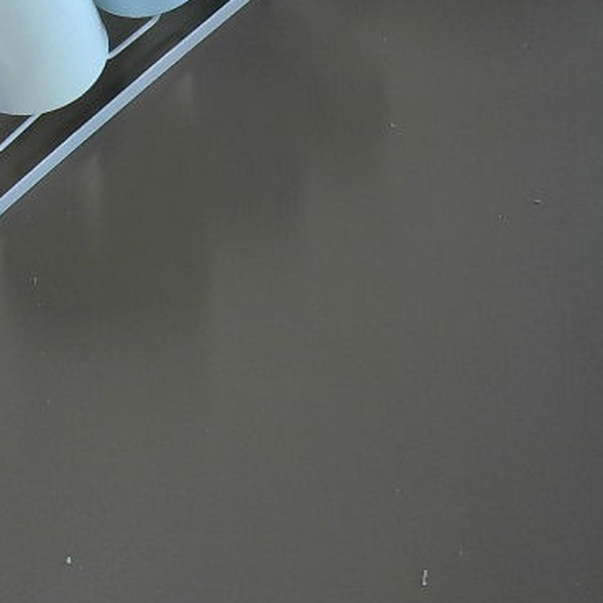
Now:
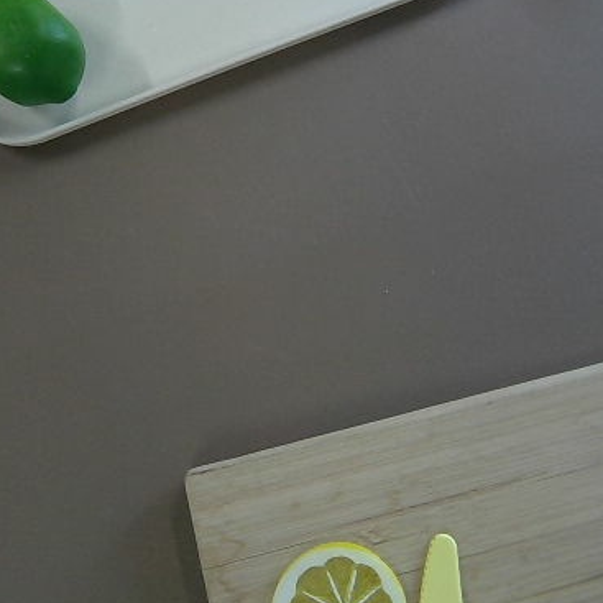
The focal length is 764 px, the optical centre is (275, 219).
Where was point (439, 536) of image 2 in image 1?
out of view
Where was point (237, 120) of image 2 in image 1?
out of view
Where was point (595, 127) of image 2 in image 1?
out of view
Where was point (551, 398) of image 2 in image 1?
out of view
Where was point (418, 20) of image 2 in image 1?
out of view
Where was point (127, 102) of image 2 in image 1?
out of view
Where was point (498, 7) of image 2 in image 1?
out of view
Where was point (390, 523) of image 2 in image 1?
out of view
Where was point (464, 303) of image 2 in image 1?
out of view
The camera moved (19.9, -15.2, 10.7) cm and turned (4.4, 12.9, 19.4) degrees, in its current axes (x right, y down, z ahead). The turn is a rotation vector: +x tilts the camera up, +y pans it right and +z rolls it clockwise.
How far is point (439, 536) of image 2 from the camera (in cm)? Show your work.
Same point in image 1: out of view, so can't triangulate
Depth by eye: about 33.0 cm
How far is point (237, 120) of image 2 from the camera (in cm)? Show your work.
Same point in image 1: out of view, so can't triangulate
Depth by eye: about 39.2 cm
